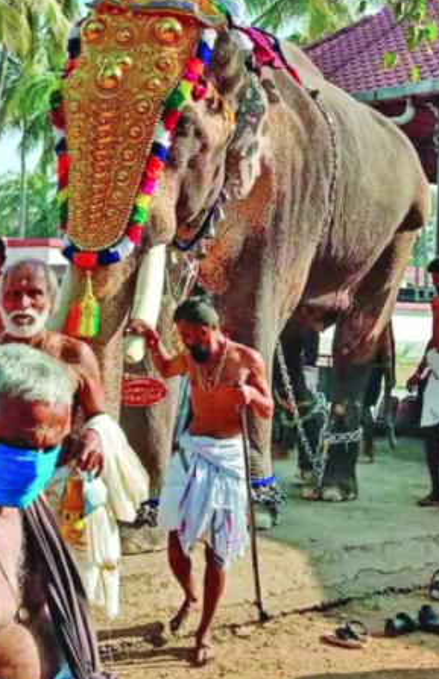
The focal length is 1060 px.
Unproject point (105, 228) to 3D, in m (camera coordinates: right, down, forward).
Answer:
(-0.46, -0.45, 4.26)

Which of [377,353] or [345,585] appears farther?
[377,353]

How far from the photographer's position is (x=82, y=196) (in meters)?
4.37

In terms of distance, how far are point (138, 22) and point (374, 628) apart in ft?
10.4

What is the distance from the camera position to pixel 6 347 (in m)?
2.12

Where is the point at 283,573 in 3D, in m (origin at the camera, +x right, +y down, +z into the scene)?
(0.34, 1.26, 5.64)

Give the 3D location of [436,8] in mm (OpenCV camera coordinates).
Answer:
(2279, -3472, 11101)

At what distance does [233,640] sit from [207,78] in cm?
269

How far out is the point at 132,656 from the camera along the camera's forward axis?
4.62 metres

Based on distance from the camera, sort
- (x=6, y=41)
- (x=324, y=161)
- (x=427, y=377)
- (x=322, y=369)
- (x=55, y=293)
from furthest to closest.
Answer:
(x=6, y=41)
(x=322, y=369)
(x=427, y=377)
(x=324, y=161)
(x=55, y=293)

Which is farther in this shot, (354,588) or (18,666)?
(354,588)

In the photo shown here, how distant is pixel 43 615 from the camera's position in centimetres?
219

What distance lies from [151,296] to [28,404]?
242 centimetres

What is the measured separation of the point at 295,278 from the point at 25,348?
4.59m

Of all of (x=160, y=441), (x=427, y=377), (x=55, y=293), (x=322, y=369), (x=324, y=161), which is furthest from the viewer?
(x=322, y=369)

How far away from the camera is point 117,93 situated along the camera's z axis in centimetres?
457

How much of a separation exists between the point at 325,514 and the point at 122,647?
2682mm

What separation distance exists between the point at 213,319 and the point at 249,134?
4.52 feet

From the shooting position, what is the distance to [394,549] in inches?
250

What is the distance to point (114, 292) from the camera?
14.1 feet

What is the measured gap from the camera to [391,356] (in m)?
9.91

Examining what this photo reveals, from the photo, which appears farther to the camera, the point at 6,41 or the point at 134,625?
the point at 6,41

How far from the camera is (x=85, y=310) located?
415cm
